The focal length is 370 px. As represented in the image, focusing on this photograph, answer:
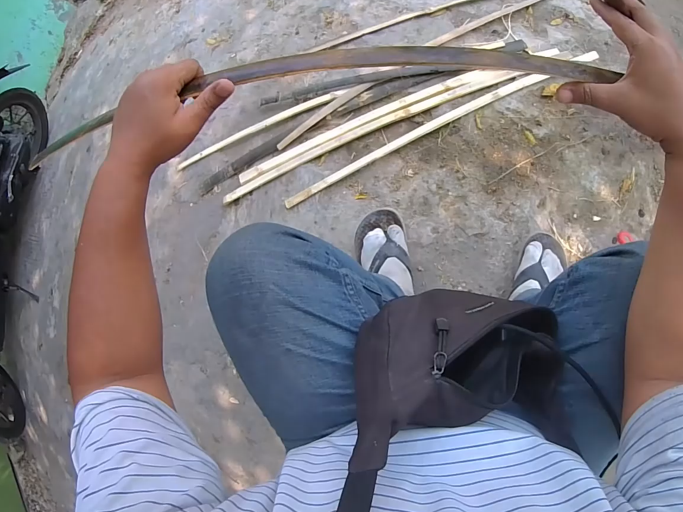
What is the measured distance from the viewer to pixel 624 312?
265mm

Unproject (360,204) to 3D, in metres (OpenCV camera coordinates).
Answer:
(0.039, -0.108, 0.765)

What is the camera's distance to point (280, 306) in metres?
0.361

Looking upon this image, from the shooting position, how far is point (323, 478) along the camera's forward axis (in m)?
0.240

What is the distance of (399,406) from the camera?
0.823 feet

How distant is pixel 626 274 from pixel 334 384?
0.323 m

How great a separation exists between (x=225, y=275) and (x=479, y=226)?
1.707 ft

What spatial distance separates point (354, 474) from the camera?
0.211 metres

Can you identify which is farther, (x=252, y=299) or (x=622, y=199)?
(x=622, y=199)

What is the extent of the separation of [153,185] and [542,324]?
95.5cm

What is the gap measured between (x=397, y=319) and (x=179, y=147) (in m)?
0.250

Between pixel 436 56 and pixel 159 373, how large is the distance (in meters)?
0.821

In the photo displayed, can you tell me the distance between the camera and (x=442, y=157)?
73.3 cm

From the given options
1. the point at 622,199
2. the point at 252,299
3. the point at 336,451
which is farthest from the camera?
the point at 622,199

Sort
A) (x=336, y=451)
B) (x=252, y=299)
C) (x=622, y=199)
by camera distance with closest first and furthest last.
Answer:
1. (x=336, y=451)
2. (x=252, y=299)
3. (x=622, y=199)

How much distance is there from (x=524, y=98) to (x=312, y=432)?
0.770 meters

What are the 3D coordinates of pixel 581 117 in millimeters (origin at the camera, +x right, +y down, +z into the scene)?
(534, -339, 665)

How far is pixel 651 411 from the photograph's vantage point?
191 mm

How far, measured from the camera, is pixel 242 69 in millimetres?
902

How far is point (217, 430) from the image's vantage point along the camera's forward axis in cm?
81.2

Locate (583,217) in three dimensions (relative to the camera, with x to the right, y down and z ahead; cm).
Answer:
(50.4, -9.2, 64.5)
